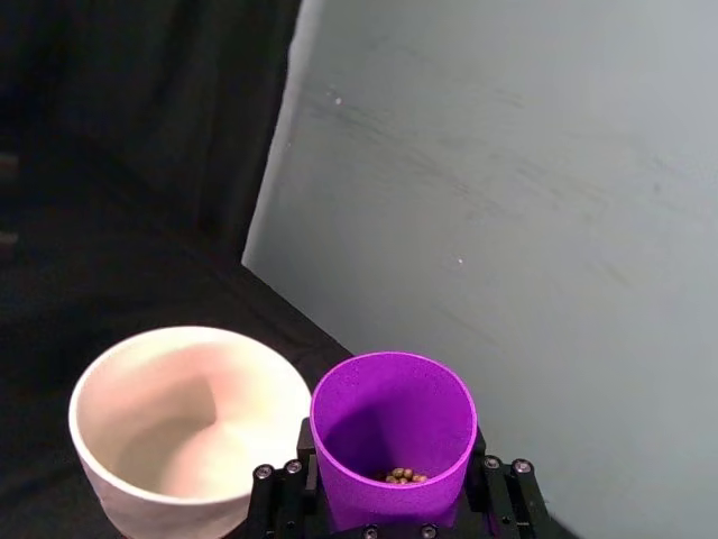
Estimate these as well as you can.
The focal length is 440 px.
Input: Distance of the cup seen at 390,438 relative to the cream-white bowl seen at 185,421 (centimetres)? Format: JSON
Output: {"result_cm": 20.3}
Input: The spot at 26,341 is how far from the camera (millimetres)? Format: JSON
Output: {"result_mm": 348}
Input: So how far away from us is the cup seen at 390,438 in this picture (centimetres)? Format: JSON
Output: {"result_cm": 16.9}
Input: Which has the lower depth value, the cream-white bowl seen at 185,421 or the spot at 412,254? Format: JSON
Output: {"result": "cream-white bowl seen at 185,421"}
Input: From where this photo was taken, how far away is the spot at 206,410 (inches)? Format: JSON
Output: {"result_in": 12.7}
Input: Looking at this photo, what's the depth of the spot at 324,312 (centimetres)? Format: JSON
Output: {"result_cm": 89.1}
